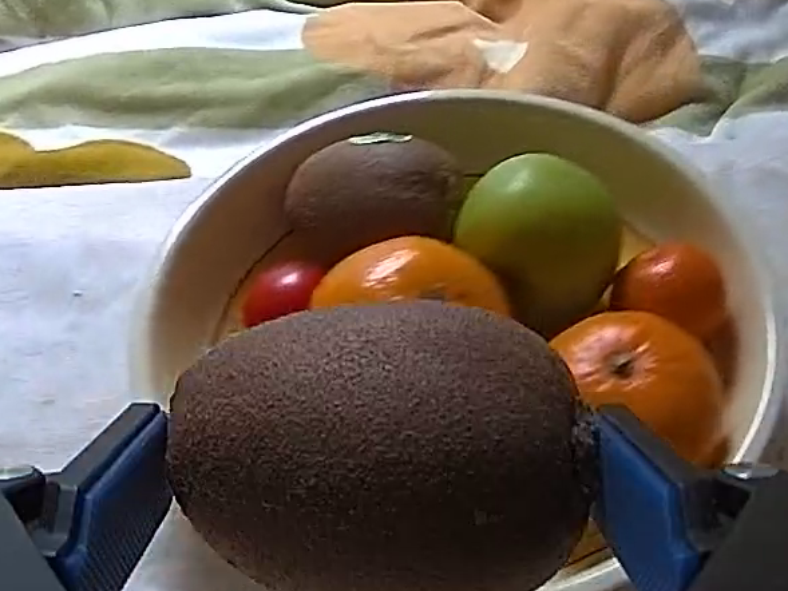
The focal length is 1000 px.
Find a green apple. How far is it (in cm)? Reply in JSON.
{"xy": [538, 218], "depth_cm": 29.7}
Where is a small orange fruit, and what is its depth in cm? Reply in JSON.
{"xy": [411, 266], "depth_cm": 28.0}
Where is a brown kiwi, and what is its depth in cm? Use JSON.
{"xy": [373, 460], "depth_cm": 11.9}
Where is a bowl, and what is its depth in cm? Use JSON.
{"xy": [233, 225], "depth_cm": 34.5}
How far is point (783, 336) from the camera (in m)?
0.28
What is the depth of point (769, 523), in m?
0.08
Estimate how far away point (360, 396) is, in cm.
12.3
